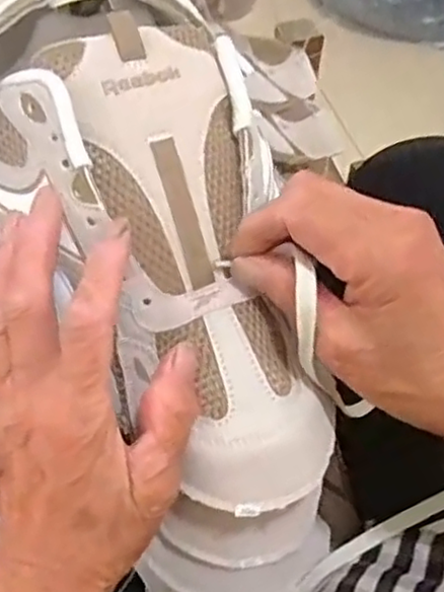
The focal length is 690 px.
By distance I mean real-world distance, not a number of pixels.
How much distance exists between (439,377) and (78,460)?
140mm

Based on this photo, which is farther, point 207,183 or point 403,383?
point 207,183

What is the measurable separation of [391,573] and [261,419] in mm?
140

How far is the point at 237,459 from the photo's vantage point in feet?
0.91

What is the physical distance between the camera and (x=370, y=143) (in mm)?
1166

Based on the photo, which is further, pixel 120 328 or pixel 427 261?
pixel 120 328

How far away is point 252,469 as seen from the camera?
10.95 inches

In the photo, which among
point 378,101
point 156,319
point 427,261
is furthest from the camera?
point 378,101

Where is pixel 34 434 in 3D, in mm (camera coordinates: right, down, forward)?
(-71, 53, 259)

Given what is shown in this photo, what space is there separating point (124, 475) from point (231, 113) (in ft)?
0.54

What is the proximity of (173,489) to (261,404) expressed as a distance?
48 millimetres

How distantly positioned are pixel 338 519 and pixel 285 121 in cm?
30.1

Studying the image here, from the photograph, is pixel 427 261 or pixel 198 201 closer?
pixel 427 261

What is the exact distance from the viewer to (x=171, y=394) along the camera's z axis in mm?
268

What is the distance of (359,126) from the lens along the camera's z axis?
3.938ft

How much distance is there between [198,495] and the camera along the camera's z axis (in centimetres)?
28.6

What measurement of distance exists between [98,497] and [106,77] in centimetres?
17.1

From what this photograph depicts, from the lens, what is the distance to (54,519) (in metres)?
0.26

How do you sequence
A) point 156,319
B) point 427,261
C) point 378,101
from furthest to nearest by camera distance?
1. point 378,101
2. point 156,319
3. point 427,261

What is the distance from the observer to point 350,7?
1.26m

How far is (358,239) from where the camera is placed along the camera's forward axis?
0.853 ft

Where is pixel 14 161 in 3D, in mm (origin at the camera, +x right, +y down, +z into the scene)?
(-89, -58, 294)

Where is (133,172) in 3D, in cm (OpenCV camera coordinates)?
(-3.8, -5.2, 29.0)
